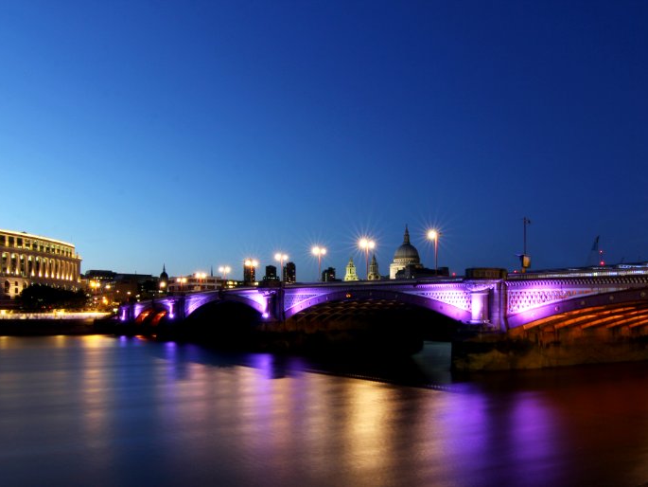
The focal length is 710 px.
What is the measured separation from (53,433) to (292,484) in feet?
37.9

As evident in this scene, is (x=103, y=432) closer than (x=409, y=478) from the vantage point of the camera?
No

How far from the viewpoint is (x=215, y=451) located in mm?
22420

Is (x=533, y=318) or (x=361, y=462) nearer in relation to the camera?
(x=361, y=462)

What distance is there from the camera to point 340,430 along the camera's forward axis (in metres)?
25.6

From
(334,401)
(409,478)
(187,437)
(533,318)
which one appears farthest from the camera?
(533,318)

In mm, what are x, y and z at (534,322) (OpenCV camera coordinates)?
(12156, 4575, 40646)

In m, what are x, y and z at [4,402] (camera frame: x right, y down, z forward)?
(-15.03, 7.46, 33.67)

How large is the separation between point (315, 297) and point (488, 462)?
40.6 meters

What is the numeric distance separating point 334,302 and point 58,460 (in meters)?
39.7

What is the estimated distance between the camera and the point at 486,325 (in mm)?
41865

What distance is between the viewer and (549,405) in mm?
30391

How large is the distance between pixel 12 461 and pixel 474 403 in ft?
62.2

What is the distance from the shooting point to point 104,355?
63065 millimetres

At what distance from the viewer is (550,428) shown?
83.9ft

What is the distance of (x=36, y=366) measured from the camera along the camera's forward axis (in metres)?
52.7

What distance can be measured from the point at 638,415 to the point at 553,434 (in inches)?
240

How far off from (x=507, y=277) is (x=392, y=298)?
10444 millimetres

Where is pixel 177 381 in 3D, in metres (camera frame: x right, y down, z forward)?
(-8.85, 8.33, 43.01)

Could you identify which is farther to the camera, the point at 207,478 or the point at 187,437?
the point at 187,437

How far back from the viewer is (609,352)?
47654 mm

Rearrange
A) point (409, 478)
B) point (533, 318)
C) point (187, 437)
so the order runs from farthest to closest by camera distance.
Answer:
point (533, 318), point (187, 437), point (409, 478)

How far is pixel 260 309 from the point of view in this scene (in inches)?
2723
